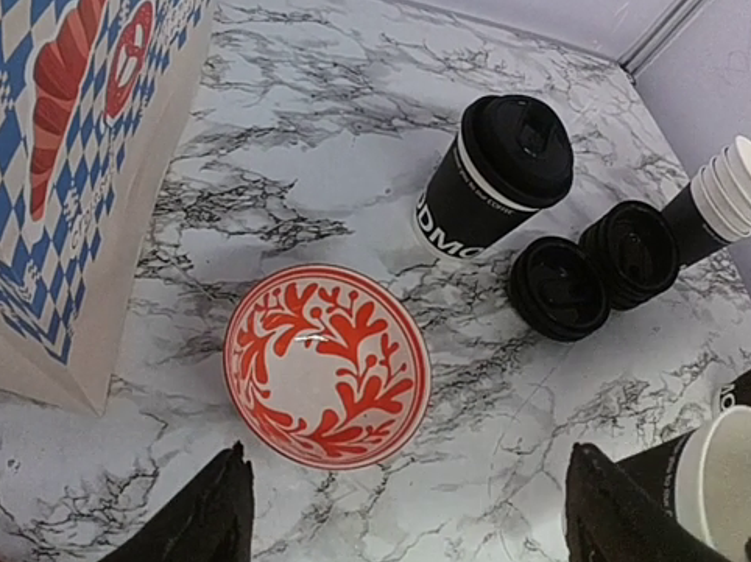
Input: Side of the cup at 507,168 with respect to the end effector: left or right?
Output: Right
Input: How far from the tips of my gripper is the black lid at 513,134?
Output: 27.2 centimeters
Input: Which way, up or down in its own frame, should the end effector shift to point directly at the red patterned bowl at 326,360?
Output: Down
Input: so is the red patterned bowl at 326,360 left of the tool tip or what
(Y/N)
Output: Y
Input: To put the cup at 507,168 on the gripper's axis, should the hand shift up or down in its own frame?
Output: Down
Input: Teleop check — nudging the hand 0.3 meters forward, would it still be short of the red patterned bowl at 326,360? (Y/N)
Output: N
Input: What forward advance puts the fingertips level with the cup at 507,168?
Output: 24.3 centimeters
